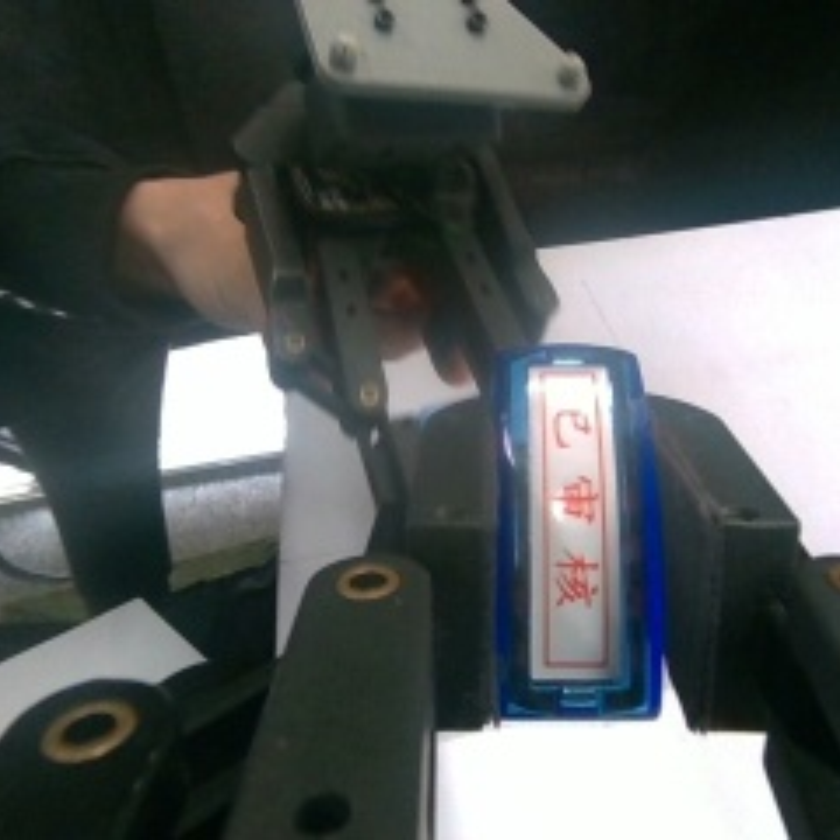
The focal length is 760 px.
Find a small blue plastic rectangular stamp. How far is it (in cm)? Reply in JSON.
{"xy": [579, 607], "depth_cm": 8.8}
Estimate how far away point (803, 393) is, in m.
0.420
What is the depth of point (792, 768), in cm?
7.2
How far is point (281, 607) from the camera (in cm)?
33.1
